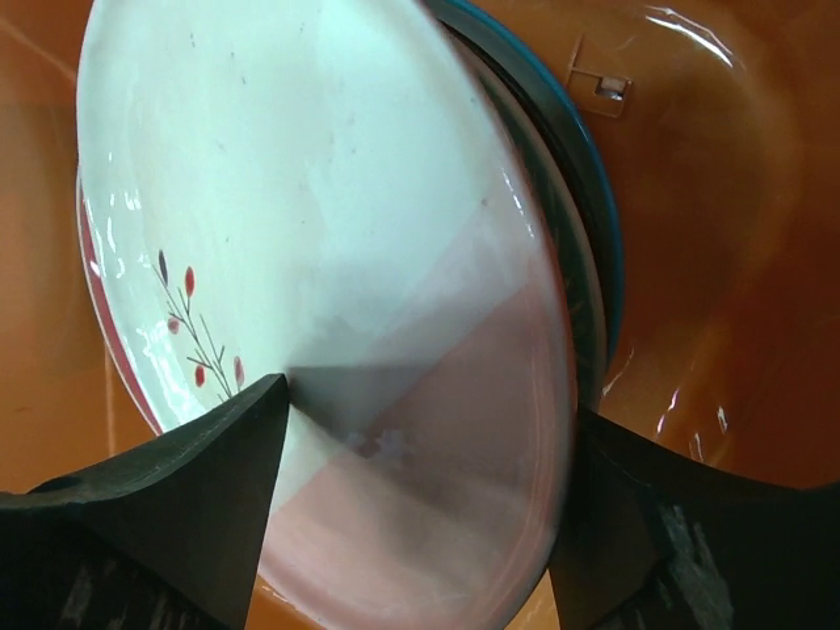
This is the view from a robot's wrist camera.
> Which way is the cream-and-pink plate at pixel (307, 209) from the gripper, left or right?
left
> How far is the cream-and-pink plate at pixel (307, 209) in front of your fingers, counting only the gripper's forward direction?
0.016 metres
